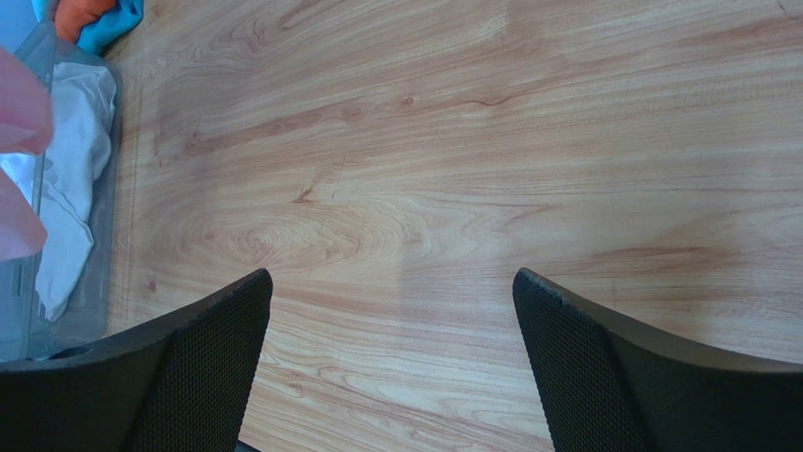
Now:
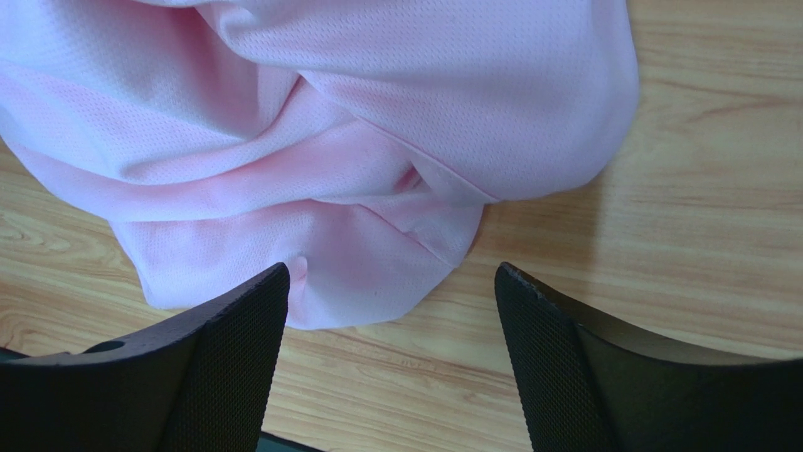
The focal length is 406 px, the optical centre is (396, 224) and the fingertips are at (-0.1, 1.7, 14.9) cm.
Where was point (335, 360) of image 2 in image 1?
[335, 406]
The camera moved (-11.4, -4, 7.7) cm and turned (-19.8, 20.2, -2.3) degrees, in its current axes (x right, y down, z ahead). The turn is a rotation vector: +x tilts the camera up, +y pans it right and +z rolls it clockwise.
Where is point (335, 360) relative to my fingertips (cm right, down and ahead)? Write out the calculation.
Match in image 1: (335, 406)
Lens distortion: small
Without the rotation = (335, 406) rotated by (19.8, -20.2, 2.3) degrees = (181, 260)
Disparity in x = 181 - 335 = -154 px
Pixels from centre = 181 - 396 = -215 px
Depth = (focal length * move right - pixels from centre * move ahead) / disparity = (406 * (-11.4) - (-215) * 7.7) / (-154) = (-4628.4 - (-1655.5)) / (-154) = -2972.9 / (-154) = 19.3 cm
Right of the camera = (x - centre x) * depth / focal length = (335 - 396) * 19.3 / 406 = -2.9 cm
Down from the camera = (y - centre y) * depth / focal length = (360 - 224) * 19.3 / 406 = 6.5 cm
Offset = (right, down, depth) - fingertips = (-2.9, 6.5, 19.3) - (-0.1, 1.7, 14.9) = (-2.8, 4.8, 4.4) cm
Is that point where the fingertips would close? no
